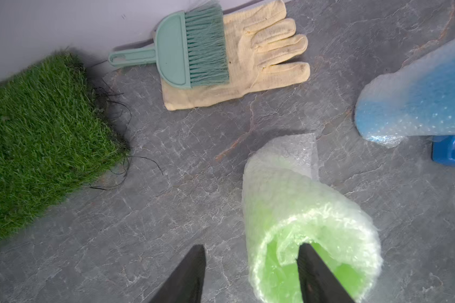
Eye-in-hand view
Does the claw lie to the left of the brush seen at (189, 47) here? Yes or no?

no

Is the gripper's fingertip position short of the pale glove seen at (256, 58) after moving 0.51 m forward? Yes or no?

no

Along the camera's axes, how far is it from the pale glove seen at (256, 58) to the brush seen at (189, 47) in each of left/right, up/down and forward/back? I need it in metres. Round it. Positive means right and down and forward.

(-0.11, -0.02, 0.00)

